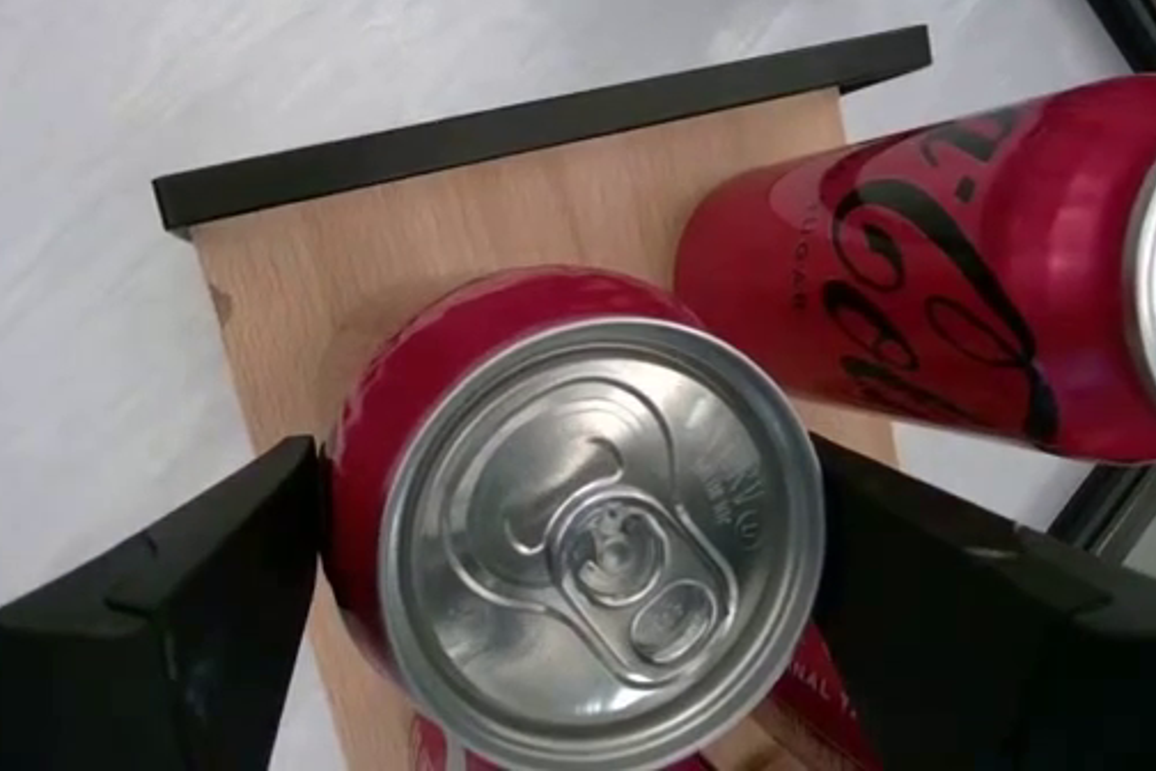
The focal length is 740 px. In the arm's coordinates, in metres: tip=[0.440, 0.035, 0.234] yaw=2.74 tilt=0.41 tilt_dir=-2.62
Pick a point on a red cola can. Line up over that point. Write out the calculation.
Red cola can: pixel (579, 533)
Spot straight below the gripper: (549, 483)
Offset right in the picture ≈ -0.006 m, after correcting for the viewing angle (in raw pixels, the point is right of the landing spot)
Offset up in the picture ≈ -0.001 m
Picture right, in the arm's axes = (cos(yaw), sin(yaw)) = (cos(2.74), sin(2.74)) = (-0.920, 0.391)
Picture up, in the arm's axes = (-sin(yaw), cos(yaw)) = (-0.391, -0.920)
Move = offset right × picture right + offset up × picture up = -0.006 × (-0.920, 0.391) + (-0.001) × (-0.391, -0.920) = (0.006, -0.001) m
Goal = tip + move = (0.440, 0.035) + (0.006, -0.001) = (0.446, 0.034) m
Length of the move = √(0.006² + (-0.001)²) = 0.006 m
Lined up already (within 0.02 m)? 0.006 < 0.02, so yes
